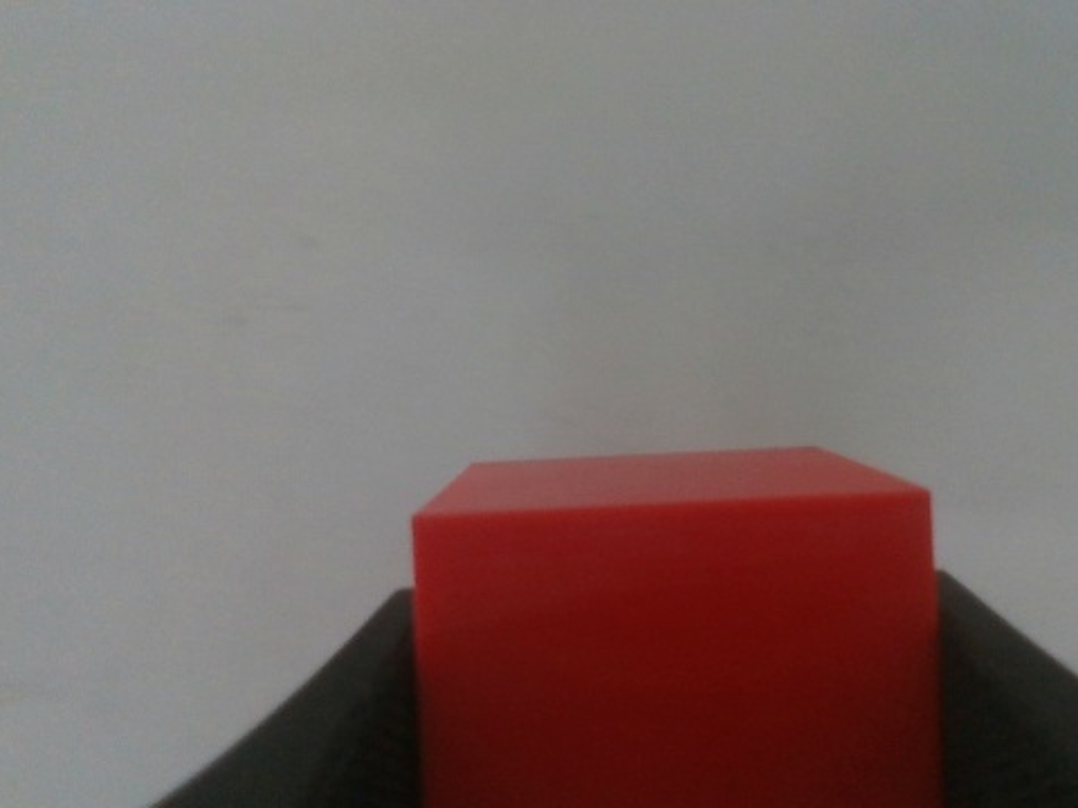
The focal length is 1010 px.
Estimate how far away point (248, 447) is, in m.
0.19
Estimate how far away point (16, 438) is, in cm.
18.4
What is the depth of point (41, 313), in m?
0.19
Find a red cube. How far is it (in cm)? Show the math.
Pixel: (677, 607)
Edge pixels: (416, 628), (935, 628)
Span in the image = 935 − 416 = 519 px
Actual span ≈ 5.3 cm
Depth = focal length × actual span / span in the image = 1010 × 5.3 / 519 = 10.3 cm
